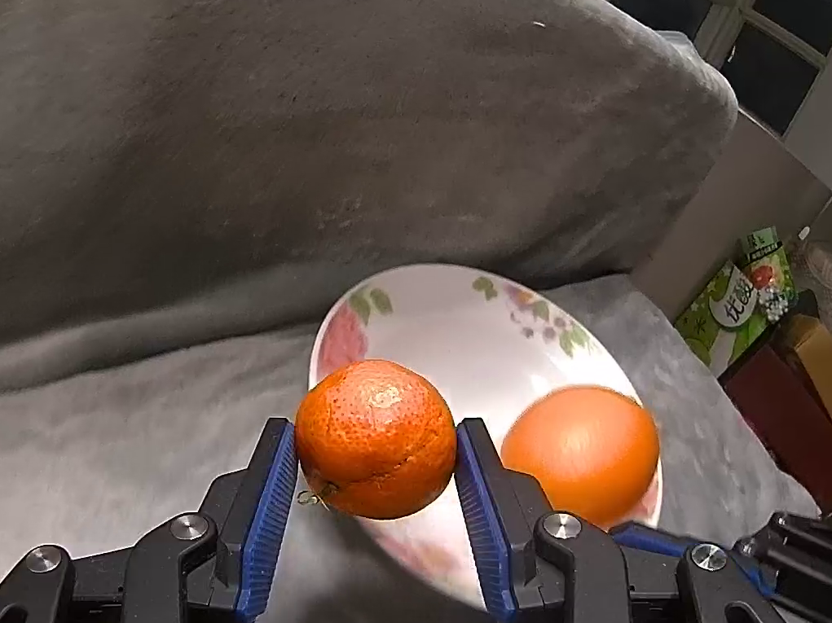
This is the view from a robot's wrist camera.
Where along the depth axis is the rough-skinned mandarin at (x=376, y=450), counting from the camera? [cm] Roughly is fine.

10 cm

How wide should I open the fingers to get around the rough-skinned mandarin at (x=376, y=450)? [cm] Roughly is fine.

4 cm

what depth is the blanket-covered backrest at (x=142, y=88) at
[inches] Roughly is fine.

5 in

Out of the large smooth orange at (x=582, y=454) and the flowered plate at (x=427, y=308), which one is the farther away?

The flowered plate

